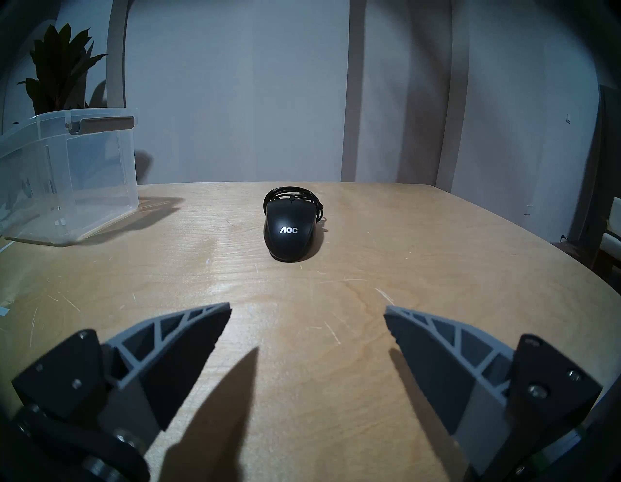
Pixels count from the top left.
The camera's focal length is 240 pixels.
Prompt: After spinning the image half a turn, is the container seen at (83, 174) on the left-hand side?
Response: no

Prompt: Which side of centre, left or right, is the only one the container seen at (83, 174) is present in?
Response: left

